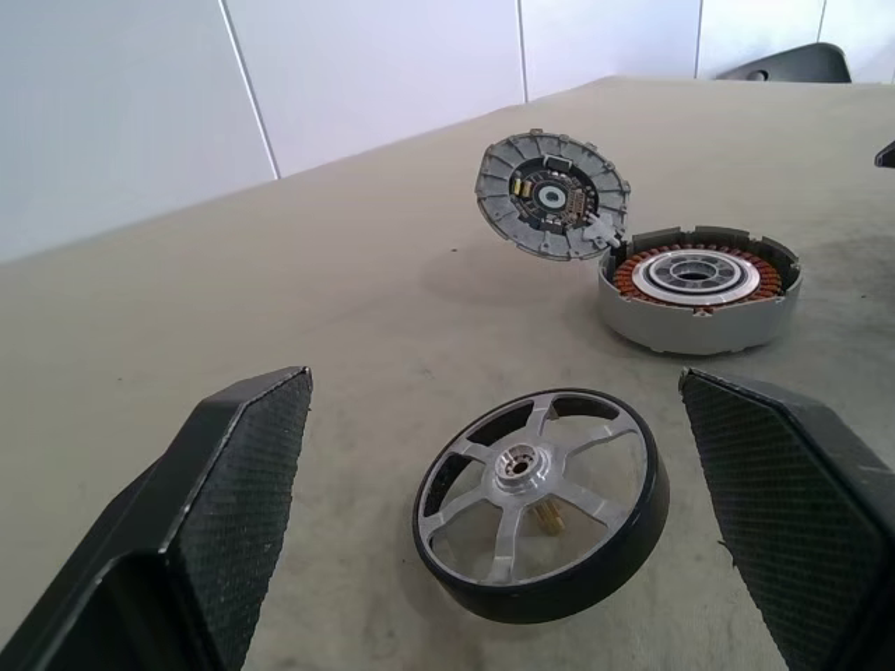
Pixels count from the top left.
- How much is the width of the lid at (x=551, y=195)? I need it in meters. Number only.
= 0.084
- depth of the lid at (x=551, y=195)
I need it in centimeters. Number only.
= 30.6
